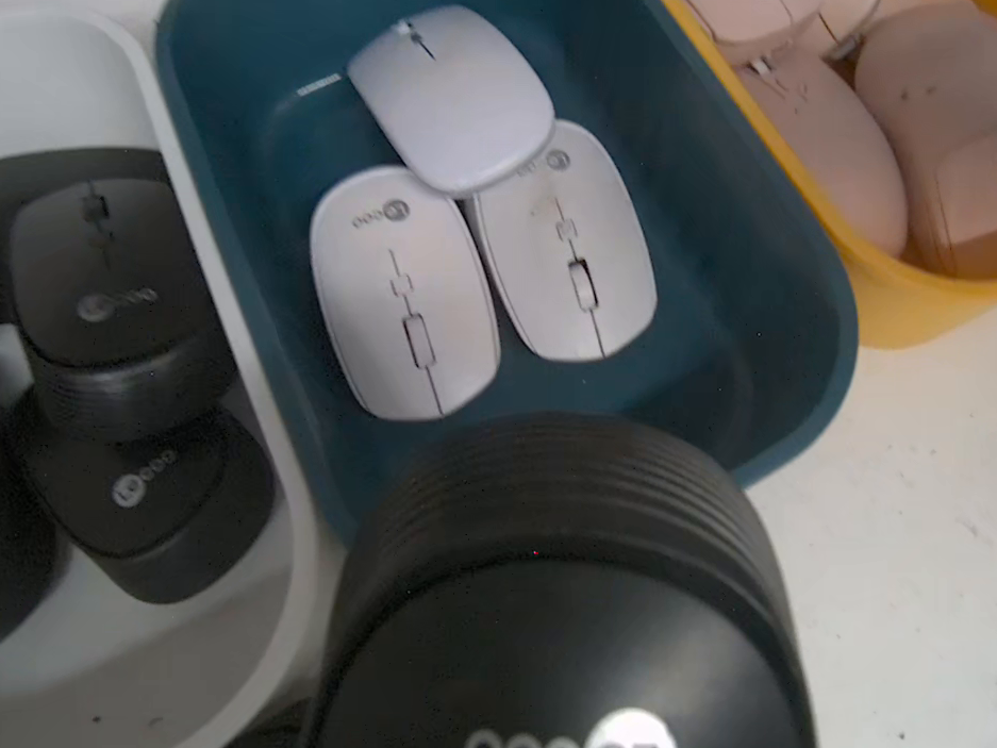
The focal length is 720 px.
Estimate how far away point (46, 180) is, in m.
0.263
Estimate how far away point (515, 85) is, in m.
0.256
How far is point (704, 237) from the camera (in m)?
0.270
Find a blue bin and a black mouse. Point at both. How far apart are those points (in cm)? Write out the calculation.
Blue bin: pixel (734, 375), depth ≈ 26.5 cm
Black mouse: pixel (132, 361), depth ≈ 20.7 cm
Difference across the image ≈ 19.0 cm
Depth difference = 26.5 - 20.7 = 5.8 cm
Straight-line distance = √(difference across the image² + depth difference²) = √(19.0² + 5.8²) = 19.9 cm
